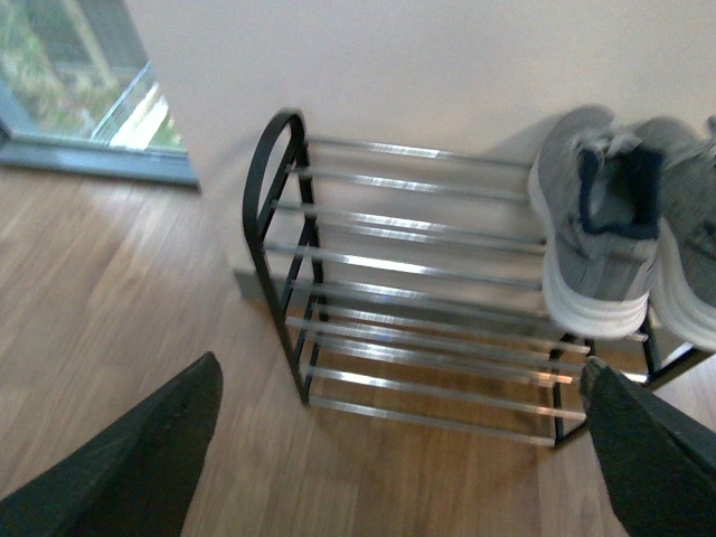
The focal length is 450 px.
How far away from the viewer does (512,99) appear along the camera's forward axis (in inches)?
18.22

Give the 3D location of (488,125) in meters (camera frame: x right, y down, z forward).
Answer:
(0.144, -0.163, 0.489)

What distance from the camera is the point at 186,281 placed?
1020 millimetres

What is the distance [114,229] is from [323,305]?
2.124ft

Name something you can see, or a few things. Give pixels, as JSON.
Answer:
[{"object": "rack", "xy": [280, 224]}]

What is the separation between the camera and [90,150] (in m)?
1.248

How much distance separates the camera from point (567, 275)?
351 millimetres

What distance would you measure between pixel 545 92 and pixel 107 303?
95.3 cm

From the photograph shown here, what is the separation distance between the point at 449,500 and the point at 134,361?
66.0 centimetres

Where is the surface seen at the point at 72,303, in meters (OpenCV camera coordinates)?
(-0.636, 0.065, 0.990)

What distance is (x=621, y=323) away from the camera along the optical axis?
0.345 m

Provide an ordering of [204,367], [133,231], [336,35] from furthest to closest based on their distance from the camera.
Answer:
1. [133,231]
2. [336,35]
3. [204,367]

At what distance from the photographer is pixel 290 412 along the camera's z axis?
0.842 m

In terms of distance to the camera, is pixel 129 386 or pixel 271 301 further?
pixel 129 386

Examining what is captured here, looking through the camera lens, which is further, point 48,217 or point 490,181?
point 48,217

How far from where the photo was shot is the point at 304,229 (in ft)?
2.068

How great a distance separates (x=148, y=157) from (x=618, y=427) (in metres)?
1.349

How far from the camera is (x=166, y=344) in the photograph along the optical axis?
0.927m
